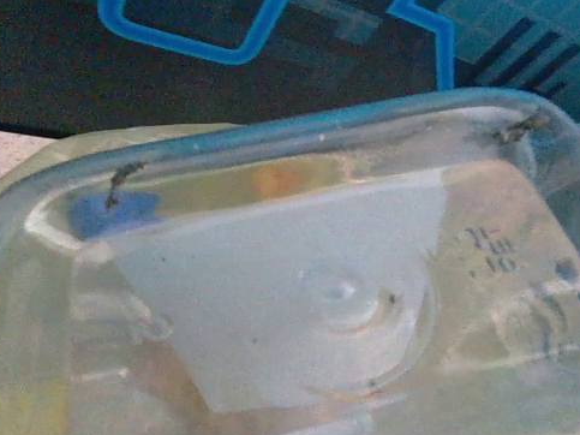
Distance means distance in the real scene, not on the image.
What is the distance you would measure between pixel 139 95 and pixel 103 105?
0.118ft

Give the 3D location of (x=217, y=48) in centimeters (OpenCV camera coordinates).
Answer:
(-6.2, -14.7, 41.6)

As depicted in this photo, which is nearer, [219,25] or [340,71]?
[219,25]

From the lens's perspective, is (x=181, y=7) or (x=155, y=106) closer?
(x=181, y=7)

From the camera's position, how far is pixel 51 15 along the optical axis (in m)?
0.367

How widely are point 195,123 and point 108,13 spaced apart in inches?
5.67

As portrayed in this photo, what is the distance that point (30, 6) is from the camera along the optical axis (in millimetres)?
359

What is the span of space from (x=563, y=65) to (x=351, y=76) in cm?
24.3

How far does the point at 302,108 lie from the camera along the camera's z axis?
504mm

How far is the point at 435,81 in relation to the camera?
1.617 feet

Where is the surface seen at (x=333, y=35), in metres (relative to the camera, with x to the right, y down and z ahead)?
(0.039, -0.163, 0.421)

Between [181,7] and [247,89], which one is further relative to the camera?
[247,89]

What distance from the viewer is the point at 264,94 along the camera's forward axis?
47.6 centimetres

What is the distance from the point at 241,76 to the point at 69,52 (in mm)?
145

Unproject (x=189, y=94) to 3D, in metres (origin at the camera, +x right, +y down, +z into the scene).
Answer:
(-0.096, -0.118, 0.460)

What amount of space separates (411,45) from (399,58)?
1.8 cm

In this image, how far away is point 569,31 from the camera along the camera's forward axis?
45.0cm

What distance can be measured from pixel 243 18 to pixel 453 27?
7.67 inches

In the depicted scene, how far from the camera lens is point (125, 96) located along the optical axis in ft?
1.482

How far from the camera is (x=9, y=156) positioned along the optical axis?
0.450 m

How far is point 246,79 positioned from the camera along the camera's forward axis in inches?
17.89
